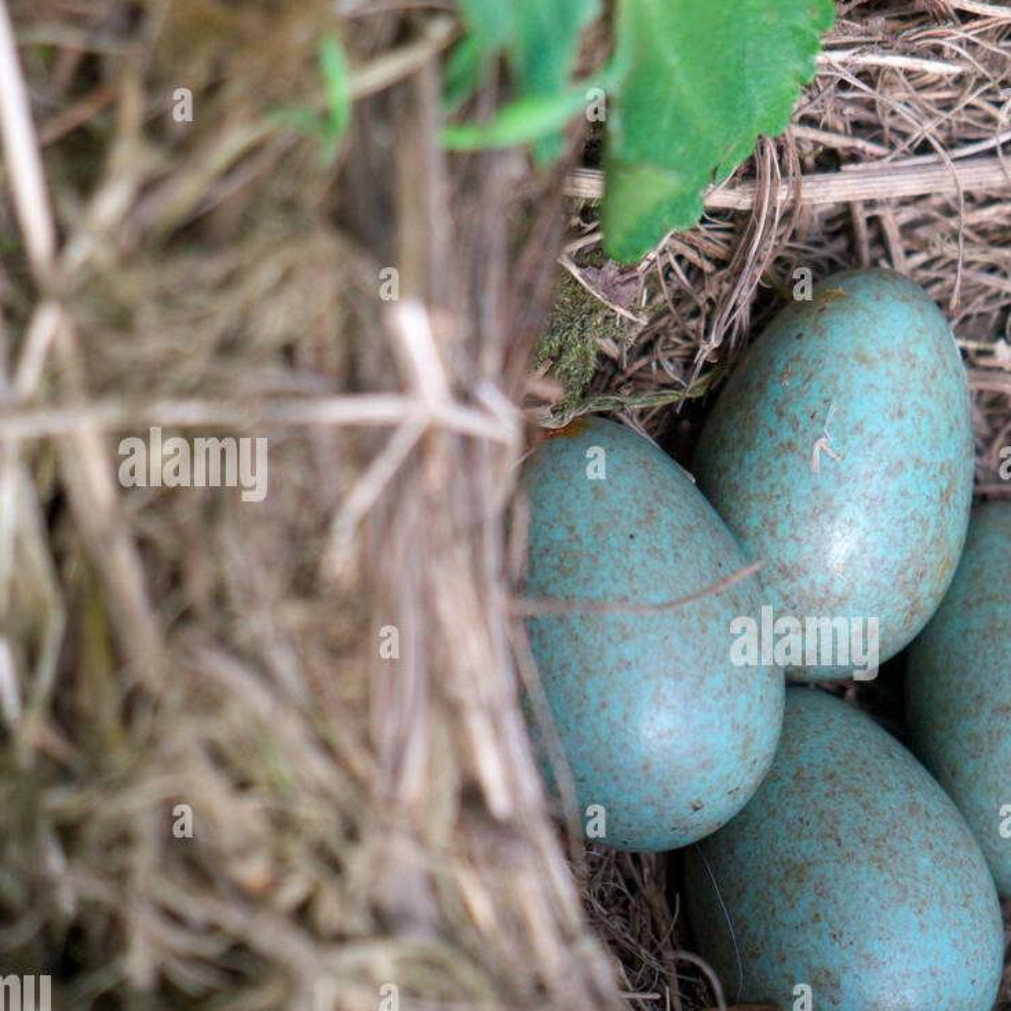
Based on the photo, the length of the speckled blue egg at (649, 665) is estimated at three centimetres.
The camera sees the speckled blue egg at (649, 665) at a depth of fourteen centimetres.
